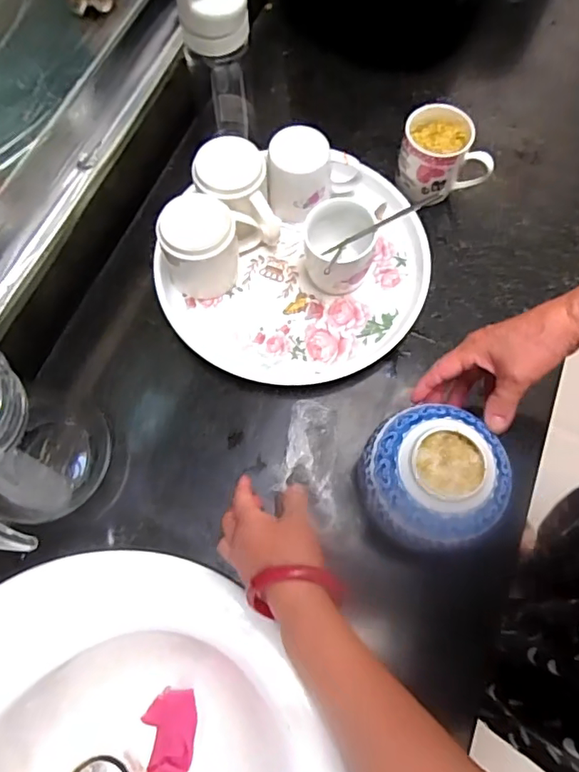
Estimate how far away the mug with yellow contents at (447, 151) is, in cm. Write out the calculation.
Edge pixels: (436, 103), (436, 203)
Actual size ≈ 12.1 cm
Apparent size = 203 - 103 = 100 px
Focal length ≈ 520 px
Depth = focal length · actual size / apparent size = 520 · 12.1 / 100 = 62.9 cm
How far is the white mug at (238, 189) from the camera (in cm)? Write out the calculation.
Edge pixels: (218, 136), (246, 251)
Actual size ≈ 13.6 cm
Apparent size = √((246 - 218)² + (251 - 136)²) = 118 px
Depth = focal length · actual size / apparent size = 520 · 13.6 / 118 = 59.9 cm
